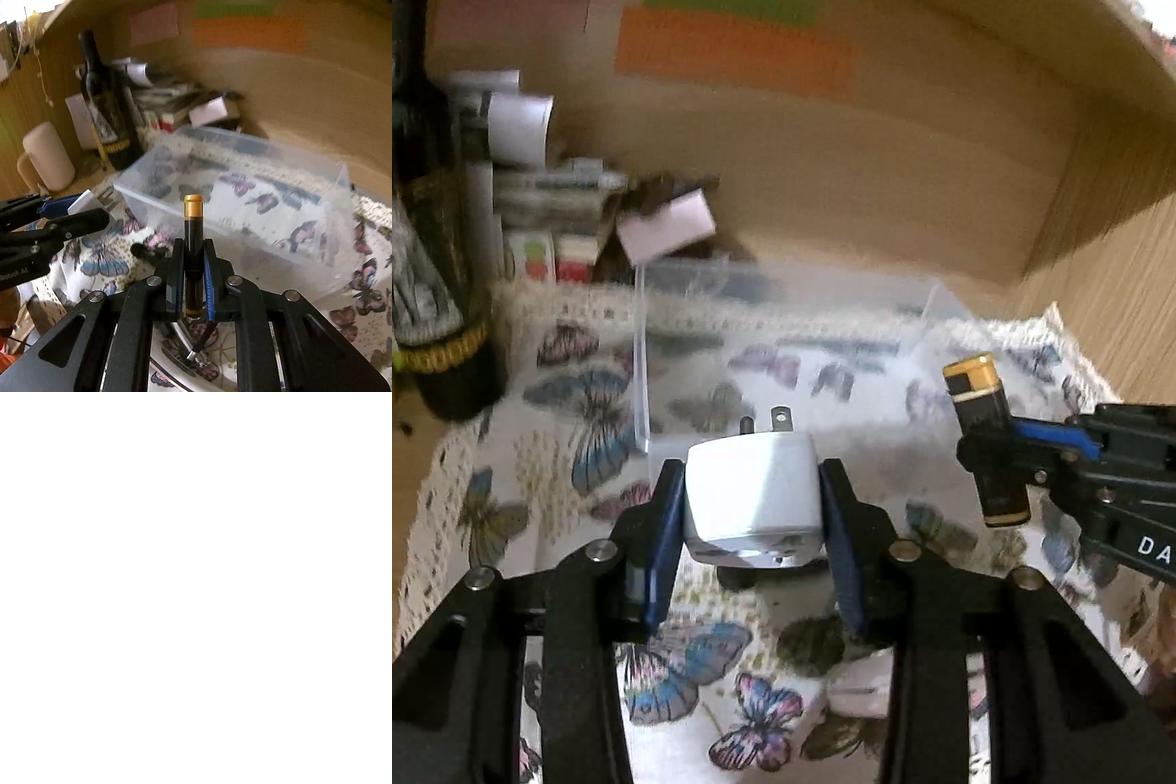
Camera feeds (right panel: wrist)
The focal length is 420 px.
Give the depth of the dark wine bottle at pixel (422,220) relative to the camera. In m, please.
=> That's 0.151 m.
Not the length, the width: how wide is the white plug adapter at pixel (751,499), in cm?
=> I'd say 3.5 cm.
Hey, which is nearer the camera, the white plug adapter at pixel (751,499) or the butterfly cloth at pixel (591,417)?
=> Going with the white plug adapter.
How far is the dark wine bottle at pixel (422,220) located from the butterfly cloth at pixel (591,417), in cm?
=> That's roughly 15.8 cm.
